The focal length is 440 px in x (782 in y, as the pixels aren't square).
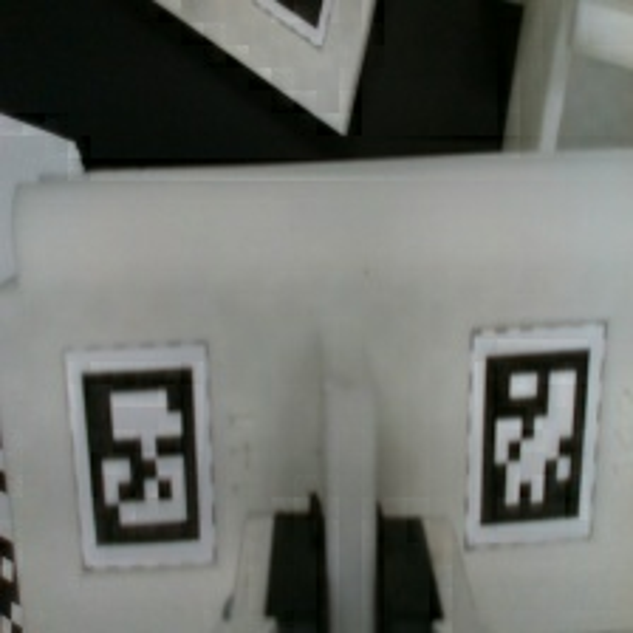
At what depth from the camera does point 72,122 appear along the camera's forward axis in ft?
0.594

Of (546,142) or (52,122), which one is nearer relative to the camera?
(546,142)

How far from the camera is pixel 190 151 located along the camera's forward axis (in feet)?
0.567

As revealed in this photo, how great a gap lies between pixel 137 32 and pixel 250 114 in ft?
0.157

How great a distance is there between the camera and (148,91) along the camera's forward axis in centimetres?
17.4

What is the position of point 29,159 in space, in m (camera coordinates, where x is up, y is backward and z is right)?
(0.036, -0.188, -0.123)

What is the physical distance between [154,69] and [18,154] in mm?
68

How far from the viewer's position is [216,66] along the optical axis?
16.9 cm

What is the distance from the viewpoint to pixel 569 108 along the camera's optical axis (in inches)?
5.80

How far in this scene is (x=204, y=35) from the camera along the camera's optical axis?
0.167 meters

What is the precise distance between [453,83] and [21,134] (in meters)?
0.175

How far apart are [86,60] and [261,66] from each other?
7.6 centimetres

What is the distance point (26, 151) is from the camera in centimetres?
18.8

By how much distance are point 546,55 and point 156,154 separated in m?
0.136

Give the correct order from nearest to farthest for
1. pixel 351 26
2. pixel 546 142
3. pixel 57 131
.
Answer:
pixel 546 142 → pixel 351 26 → pixel 57 131

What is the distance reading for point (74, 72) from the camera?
0.179 m

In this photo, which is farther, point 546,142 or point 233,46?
point 233,46

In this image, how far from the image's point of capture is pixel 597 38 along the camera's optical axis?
0.098 m

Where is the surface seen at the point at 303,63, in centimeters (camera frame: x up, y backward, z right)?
(4.8, -15.2, -0.6)

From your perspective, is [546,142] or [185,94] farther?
[185,94]

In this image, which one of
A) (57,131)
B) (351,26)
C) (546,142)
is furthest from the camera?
(57,131)

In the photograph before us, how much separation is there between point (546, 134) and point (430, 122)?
5.3 cm

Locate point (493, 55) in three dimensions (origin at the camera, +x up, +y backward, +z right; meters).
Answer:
(0.049, -0.152, 0.058)
